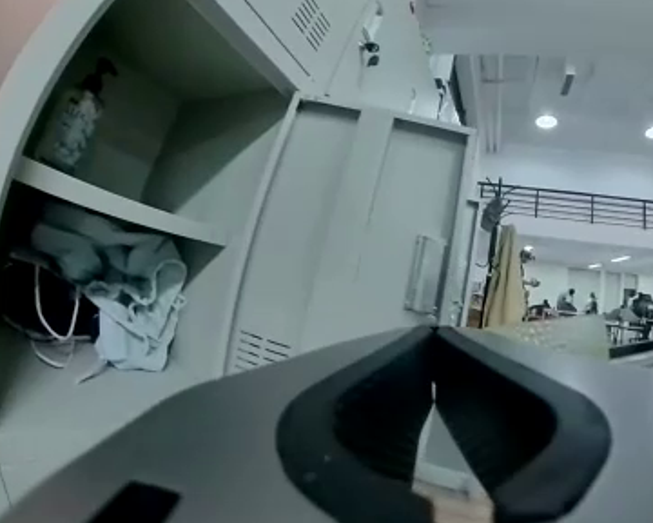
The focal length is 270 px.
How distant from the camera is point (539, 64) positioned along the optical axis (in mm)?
2714

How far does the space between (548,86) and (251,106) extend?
5.42m

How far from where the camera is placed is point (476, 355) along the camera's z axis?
0.08 metres

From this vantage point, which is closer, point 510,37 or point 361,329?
point 361,329

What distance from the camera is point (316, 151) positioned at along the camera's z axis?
34.4 cm

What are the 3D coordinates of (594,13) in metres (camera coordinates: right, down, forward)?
(1.479, -1.437, 0.660)

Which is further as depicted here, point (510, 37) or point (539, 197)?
point (539, 197)

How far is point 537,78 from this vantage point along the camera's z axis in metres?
3.02

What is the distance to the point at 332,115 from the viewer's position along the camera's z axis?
1.120 ft

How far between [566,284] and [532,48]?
17.101ft

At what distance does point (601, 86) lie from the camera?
2361 mm

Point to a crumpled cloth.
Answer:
(129,286)

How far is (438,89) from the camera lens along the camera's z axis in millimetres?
809

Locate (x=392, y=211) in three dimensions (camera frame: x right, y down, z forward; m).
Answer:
(0.078, -0.059, 0.321)

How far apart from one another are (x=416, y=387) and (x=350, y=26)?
1.711 ft

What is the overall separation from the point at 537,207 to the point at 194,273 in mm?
6908

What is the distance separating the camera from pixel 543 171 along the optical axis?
479.6 centimetres

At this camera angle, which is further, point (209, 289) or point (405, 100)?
point (405, 100)
